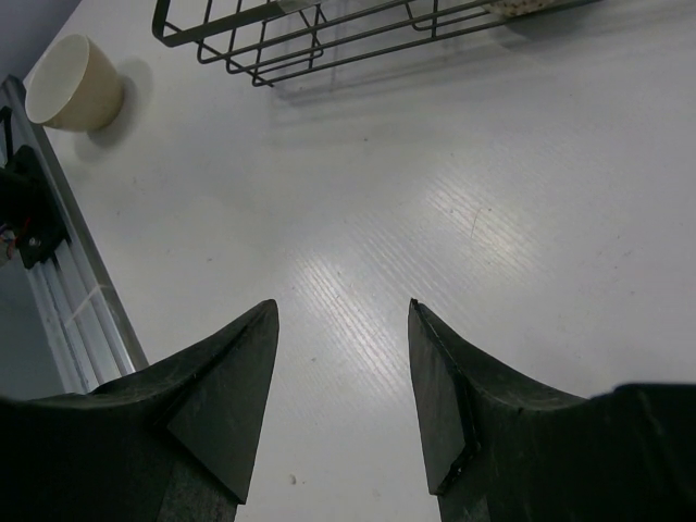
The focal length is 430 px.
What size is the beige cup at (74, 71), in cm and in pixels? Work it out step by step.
Physical size ≈ 11.9 cm
Edges: (74, 35), (74, 131)
Size in pixels = 131 - 35 = 96 px
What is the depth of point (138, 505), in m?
0.062
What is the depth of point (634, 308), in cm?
23.7
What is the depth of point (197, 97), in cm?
46.2
